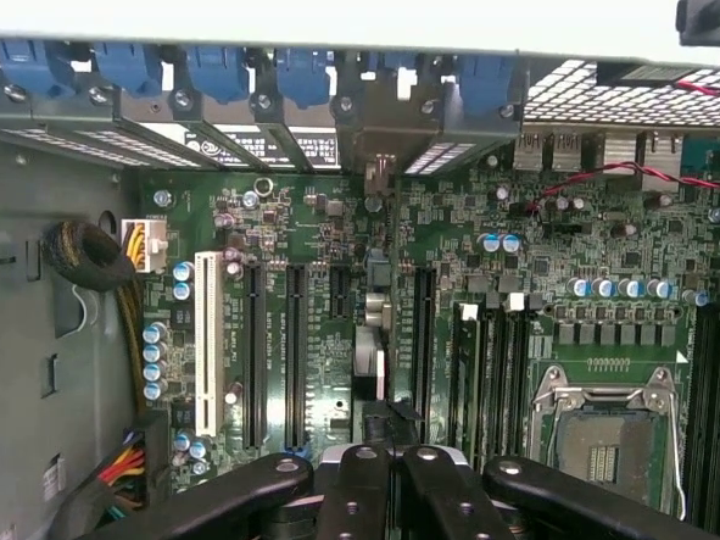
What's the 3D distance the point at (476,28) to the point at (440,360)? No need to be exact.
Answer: Close to 7 in.
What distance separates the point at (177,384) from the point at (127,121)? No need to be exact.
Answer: Estimated: 6 in.
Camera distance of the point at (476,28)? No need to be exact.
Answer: The camera is 3 in from the point at (476,28).
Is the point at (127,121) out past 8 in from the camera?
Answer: no
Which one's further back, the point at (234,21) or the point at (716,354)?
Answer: The point at (716,354) is deeper.
